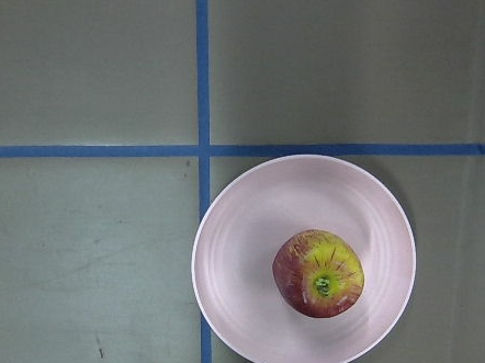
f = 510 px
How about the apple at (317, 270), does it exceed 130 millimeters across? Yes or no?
no
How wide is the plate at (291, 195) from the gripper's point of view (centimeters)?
That'd be about 19.9 centimeters.
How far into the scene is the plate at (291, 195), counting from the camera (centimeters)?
Close to 46.1 centimeters.
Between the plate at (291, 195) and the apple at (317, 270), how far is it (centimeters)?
Estimated: 8.7 centimeters.
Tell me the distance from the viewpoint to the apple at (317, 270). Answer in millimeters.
Close to 404 millimeters.
